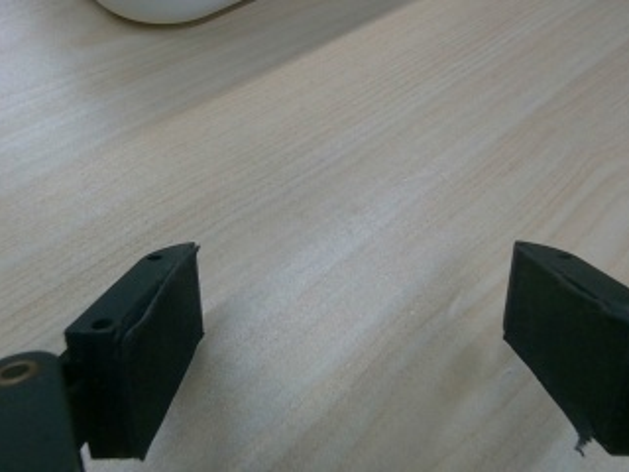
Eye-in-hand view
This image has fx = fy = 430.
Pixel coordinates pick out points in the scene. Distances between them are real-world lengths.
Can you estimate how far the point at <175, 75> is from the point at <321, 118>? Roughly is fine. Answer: About 0.06 meters apart.
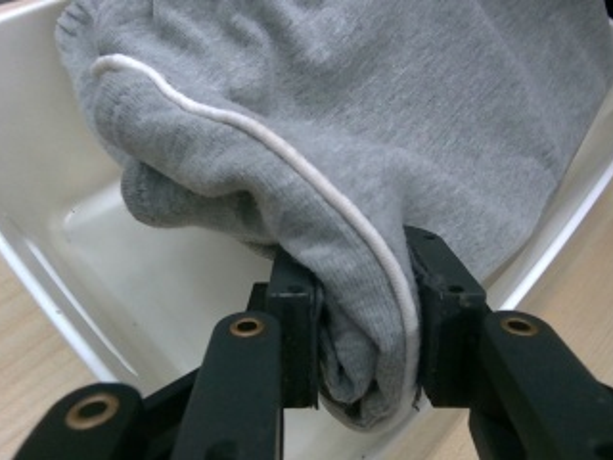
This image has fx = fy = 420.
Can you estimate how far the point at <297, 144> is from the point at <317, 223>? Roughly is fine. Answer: About 0.02 meters apart.
